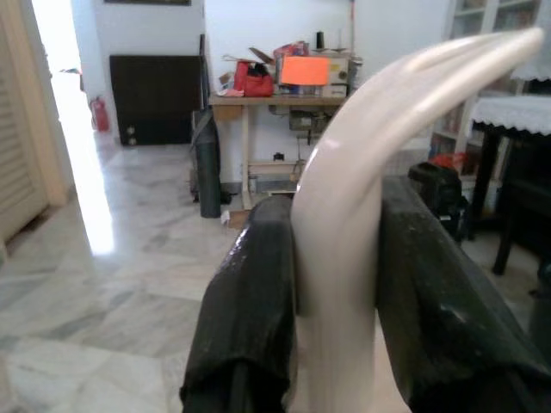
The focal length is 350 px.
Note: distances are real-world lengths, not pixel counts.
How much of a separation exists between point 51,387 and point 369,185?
1.28 meters

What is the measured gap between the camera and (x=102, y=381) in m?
1.03

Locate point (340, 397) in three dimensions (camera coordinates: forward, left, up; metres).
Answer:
(0.095, -0.017, -0.054)

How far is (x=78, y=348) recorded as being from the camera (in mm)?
1143

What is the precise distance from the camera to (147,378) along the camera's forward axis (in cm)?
104.4

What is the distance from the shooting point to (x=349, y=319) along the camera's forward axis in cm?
8.3

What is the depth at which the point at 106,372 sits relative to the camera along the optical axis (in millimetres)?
1059

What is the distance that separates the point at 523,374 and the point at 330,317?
39mm

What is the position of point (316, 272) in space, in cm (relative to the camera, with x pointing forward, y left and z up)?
(7.8, -0.9, -1.6)

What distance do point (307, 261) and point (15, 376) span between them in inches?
53.16

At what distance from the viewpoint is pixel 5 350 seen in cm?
112.9

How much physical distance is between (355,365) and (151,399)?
3.613ft

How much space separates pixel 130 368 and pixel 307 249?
3.977 feet

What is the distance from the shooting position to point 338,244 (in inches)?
2.87

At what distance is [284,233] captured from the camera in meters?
0.07

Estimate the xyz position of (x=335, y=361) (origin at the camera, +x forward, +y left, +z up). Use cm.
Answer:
(8.9, -1.5, -4.2)

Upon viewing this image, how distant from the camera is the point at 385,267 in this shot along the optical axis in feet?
0.24
